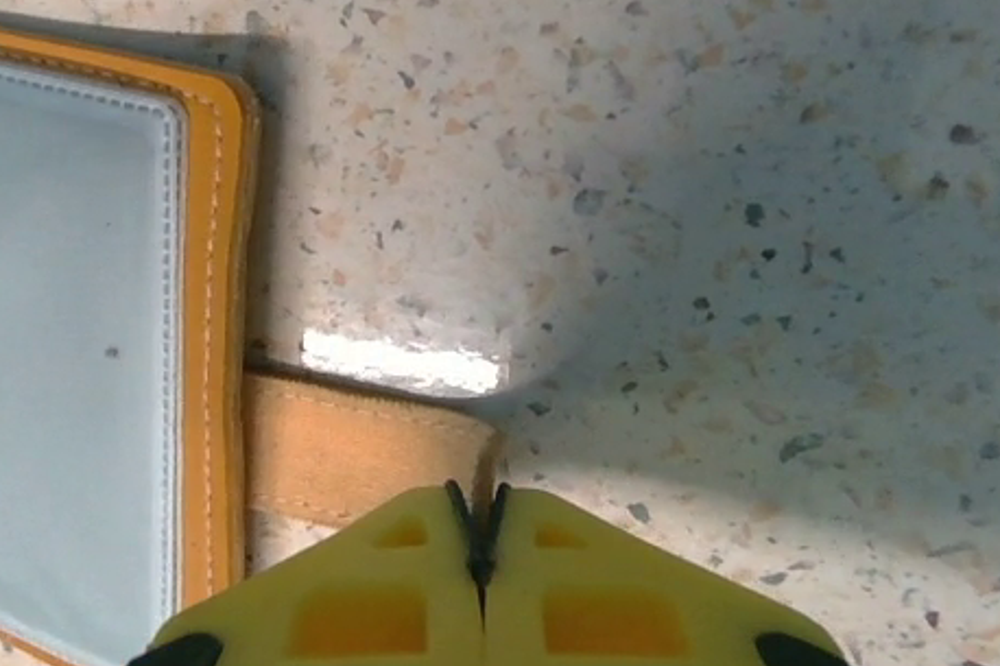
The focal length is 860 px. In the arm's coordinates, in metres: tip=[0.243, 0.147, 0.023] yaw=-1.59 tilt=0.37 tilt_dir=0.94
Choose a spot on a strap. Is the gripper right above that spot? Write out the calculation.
Strap: at (330, 453)
Going straight down, the gripper lands at: (524, 463)
Gap right in the image ≈ -0.026 m
Gap up in the image ≈ -0.001 m
Image right, in the arm's axes = (cos(yaw), sin(yaw)) = (cos(-1.59), sin(-1.59)) = (-0.019, -1.000)
Image up, in the arm's axes = (-sin(yaw), cos(yaw)) = (1.000, -0.019)
Move = gap right × image right + gap up × image up = -0.026 × (-0.019, -1.000) + (-0.001) × (1.000, -0.019) = (-0.001, 0.026) m
Target = tip + move = (0.243, 0.147) + (-0.001, 0.026) = (0.242, 0.173) m
Distance to move = √((-0.001)² + 0.026²) = 0.026 m
Lined up (within 0.02 m)? 0.026 ≥ 0.02, so no
